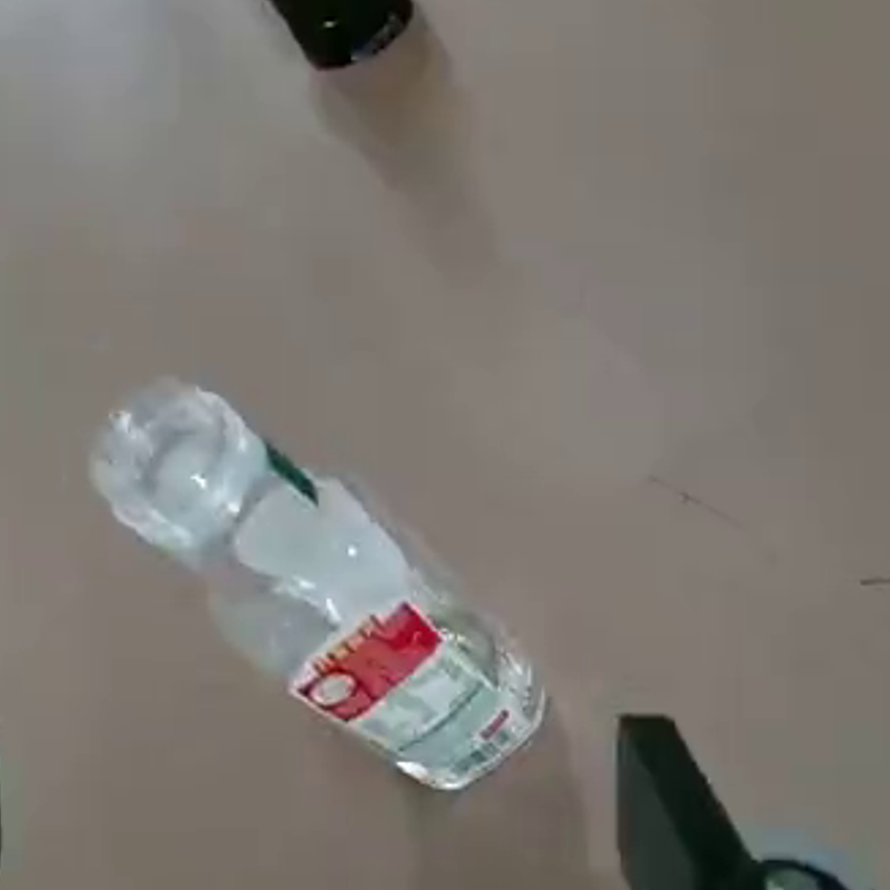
1. What is the Euclidean distance from the gripper fingertips to the drink? I need it in centimetres.
14.2
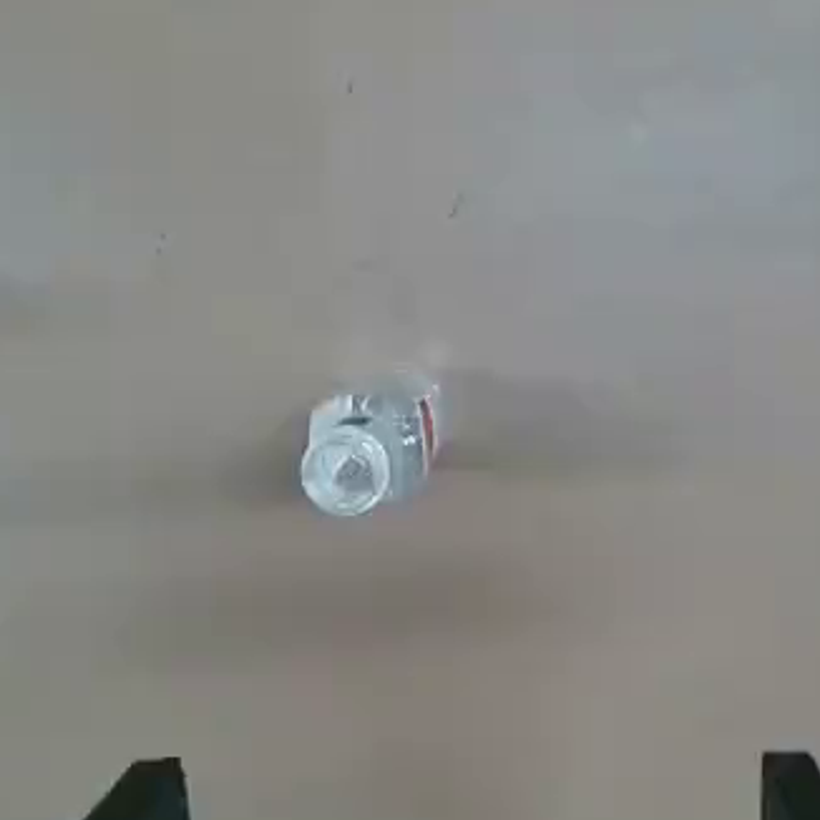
2. What is the Euclidean distance from the gripper fingertips to the drink at [358, 451]? I need it in centimetres.
31.7
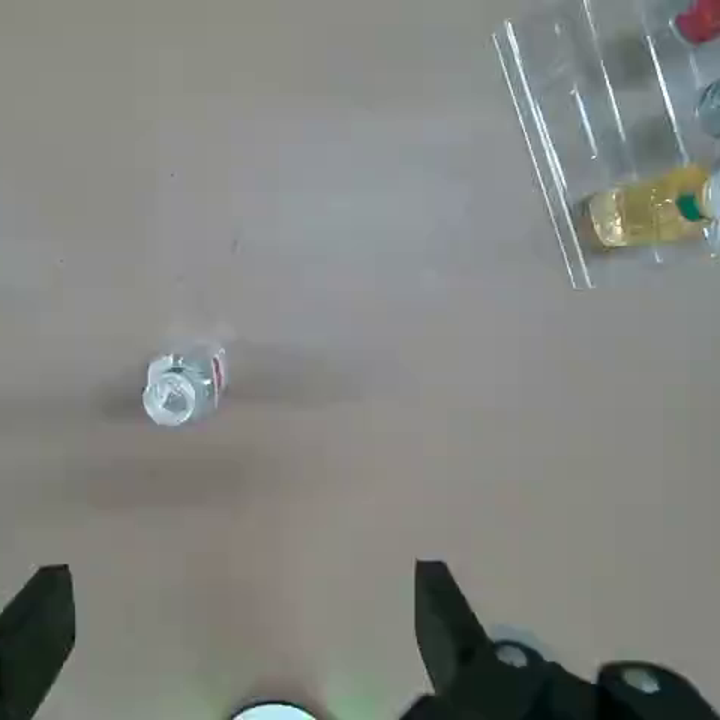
3. What is the Euclidean distance from the gripper fingertips to the drink at [183, 386]? I need it in centimetres.
32.2
